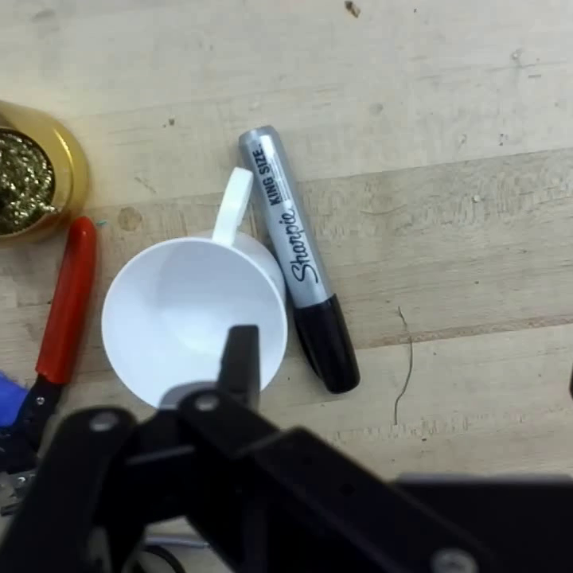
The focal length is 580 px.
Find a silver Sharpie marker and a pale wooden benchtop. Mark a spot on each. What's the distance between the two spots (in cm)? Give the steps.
Silver Sharpie marker: at (294, 239), depth ~ 28.4 cm
Pale wooden benchtop: at (553, 79), depth ~ 29.1 cm
Difference in the image plane ~ 15.2 cm
Depth difference = 29.1 - 28.4 = 0.7 cm
Straight-line distance = sqrt(difference in the image plane**2 + depth difference**2) = sqrt(15.2**2 + 0.7**2) = 15.2 cm
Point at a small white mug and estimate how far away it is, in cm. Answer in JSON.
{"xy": [177, 294], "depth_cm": 29.7}
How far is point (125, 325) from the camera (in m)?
0.24
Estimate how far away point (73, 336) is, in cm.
30.4
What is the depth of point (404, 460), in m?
0.33
